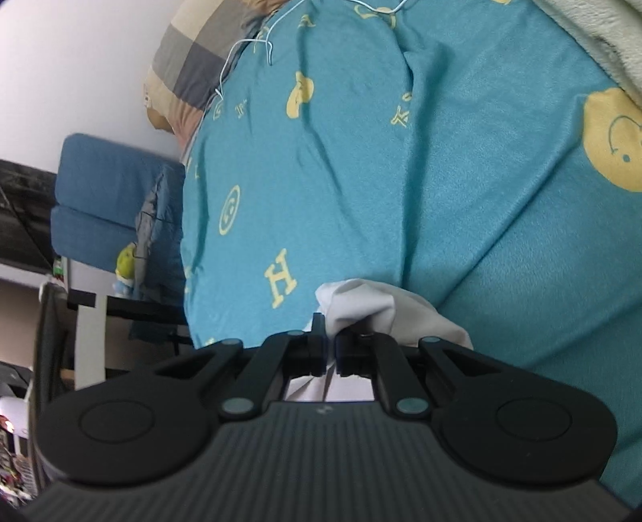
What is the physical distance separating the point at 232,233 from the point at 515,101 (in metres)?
0.378

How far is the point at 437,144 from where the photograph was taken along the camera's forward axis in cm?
19.6

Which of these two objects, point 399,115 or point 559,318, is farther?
point 399,115

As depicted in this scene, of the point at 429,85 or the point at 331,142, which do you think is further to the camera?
the point at 331,142

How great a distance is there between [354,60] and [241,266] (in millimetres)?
287

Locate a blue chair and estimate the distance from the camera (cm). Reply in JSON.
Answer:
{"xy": [104, 200], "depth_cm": 107.0}

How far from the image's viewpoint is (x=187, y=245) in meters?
0.565

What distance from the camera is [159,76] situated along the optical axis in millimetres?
730

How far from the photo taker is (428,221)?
0.185m

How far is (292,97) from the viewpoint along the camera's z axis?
0.365 m

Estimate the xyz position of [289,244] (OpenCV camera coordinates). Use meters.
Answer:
(-0.037, -0.004, 0.297)

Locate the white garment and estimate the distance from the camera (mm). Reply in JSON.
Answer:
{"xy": [373, 305], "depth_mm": 117}

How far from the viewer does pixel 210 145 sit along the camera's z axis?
602 mm

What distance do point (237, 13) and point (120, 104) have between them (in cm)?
65.3

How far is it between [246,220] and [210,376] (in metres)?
0.333

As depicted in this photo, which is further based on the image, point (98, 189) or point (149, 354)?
point (149, 354)

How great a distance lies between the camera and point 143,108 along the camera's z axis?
36.81 inches

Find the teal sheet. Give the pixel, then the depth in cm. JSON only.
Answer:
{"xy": [401, 180], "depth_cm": 19.9}

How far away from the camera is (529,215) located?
138 mm

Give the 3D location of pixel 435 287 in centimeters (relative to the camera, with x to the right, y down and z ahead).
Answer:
(6.4, 2.3, 16.7)
